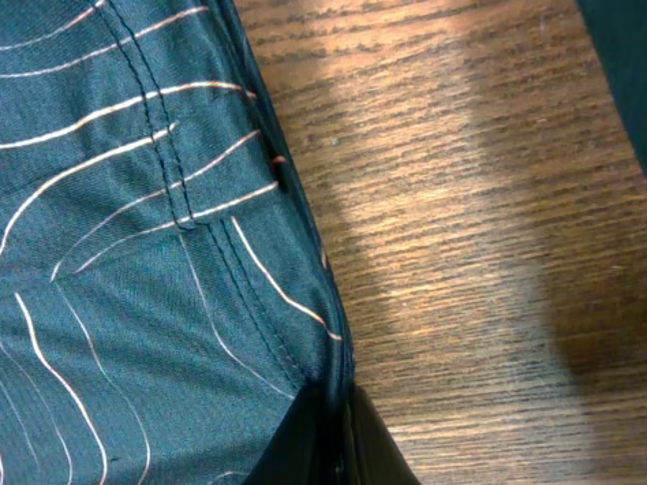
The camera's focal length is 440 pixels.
- Distance from the end of the fingers to the hem at pixel 291,328, please.
- approx. 1.9 cm
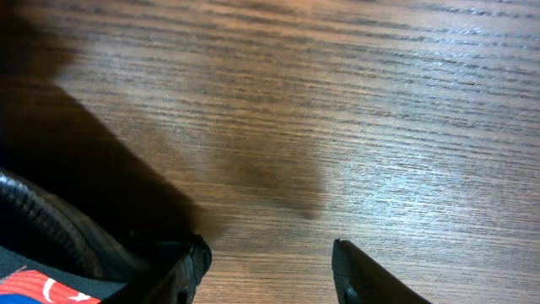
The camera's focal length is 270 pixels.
- Distance from the end of the fingers to the shirt at pixel 38,286, please.
- approx. 8.8 cm
